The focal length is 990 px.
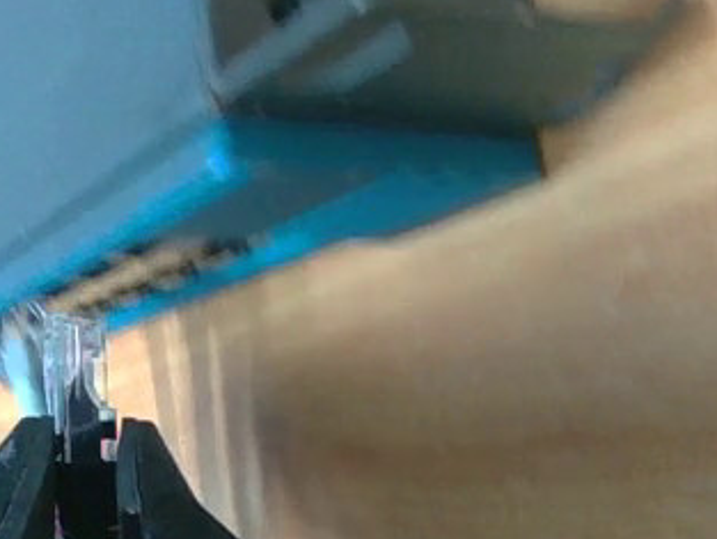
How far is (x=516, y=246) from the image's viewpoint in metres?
0.12

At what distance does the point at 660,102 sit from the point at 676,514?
0.130 ft

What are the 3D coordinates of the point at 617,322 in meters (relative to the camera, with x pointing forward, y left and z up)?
(0.107, -0.025, -0.005)

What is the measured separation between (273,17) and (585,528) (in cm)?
6.2

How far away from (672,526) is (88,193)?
6.7 cm

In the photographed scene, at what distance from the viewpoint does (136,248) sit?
0.368ft

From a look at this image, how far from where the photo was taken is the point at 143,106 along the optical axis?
0.09 m

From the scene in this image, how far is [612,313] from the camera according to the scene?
0.354 ft

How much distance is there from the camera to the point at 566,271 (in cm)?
11.2

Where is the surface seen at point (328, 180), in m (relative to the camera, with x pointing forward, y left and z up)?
(0.096, 0.003, 0.008)

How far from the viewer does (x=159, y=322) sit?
175 millimetres

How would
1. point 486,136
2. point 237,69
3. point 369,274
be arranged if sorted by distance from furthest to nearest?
1. point 369,274
2. point 486,136
3. point 237,69

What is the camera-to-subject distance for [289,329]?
147mm

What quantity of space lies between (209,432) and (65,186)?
0.220 feet

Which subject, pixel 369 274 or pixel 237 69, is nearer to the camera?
pixel 237 69

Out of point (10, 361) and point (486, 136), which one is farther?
point (10, 361)

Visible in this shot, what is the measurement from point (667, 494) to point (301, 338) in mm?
58

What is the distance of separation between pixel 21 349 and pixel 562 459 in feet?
0.27

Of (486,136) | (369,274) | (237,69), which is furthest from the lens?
(369,274)

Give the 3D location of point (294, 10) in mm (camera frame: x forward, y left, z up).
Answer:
(91, 6, 23)

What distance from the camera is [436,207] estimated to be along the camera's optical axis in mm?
116

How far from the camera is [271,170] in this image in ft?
0.29
